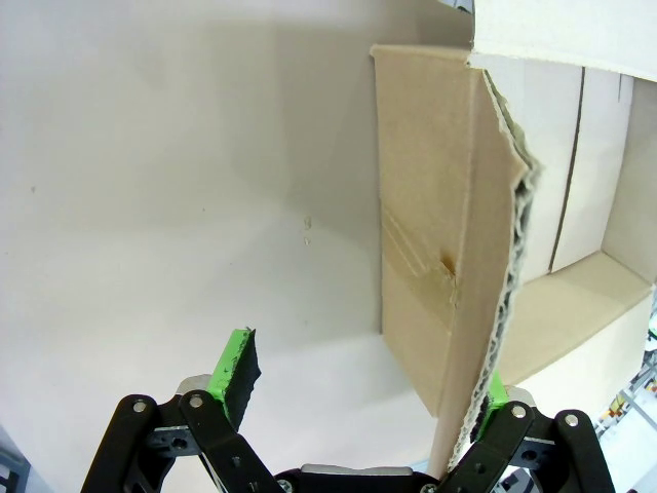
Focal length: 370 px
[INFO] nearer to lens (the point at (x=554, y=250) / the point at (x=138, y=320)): the point at (x=138, y=320)
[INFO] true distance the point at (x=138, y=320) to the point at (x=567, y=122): 41 cm
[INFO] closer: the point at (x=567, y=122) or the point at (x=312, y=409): the point at (x=567, y=122)
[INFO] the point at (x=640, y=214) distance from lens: 34 cm
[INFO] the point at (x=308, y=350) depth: 33 cm
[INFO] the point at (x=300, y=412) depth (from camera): 37 cm
